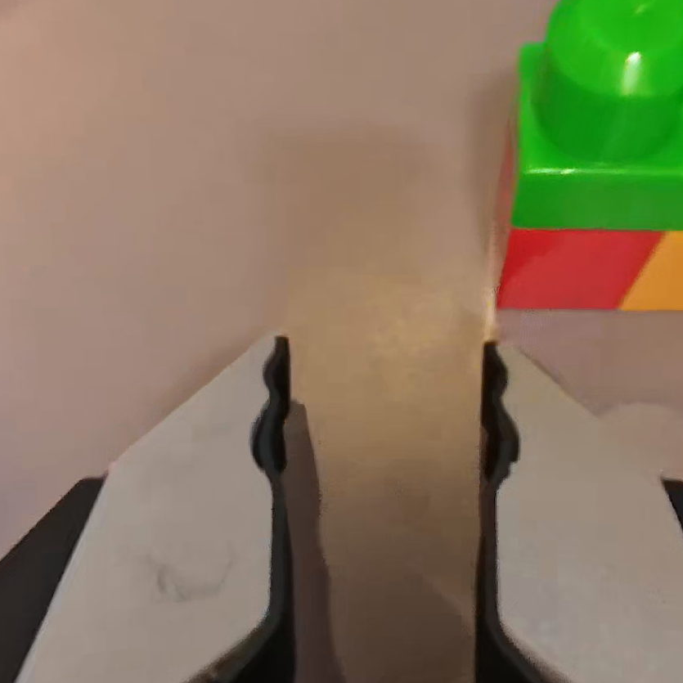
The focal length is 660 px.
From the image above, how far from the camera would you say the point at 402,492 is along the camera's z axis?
0.16 meters

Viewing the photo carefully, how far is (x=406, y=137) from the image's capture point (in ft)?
0.66

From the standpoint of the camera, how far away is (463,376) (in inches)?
6.58

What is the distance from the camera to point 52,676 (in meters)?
0.07

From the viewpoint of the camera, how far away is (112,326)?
186mm

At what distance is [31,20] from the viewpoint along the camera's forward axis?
0.24 meters

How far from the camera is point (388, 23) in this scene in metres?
0.22

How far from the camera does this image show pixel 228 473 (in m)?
0.09
